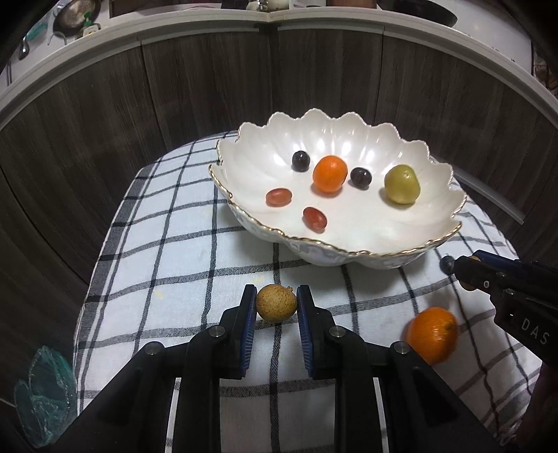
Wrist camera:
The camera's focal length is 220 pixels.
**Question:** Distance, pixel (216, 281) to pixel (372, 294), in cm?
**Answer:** 13.9 cm

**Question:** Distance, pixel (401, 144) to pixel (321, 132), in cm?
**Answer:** 12.8 cm

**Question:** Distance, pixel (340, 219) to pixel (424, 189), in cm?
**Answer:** 12.8 cm

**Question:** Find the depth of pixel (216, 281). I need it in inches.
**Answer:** 7.2 in

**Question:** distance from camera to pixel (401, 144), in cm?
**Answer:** 25.7 cm

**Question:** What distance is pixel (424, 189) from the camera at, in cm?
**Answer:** 22.2 cm

